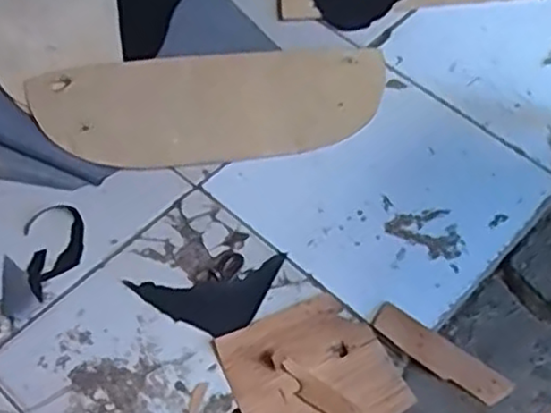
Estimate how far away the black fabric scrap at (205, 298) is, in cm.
70.2
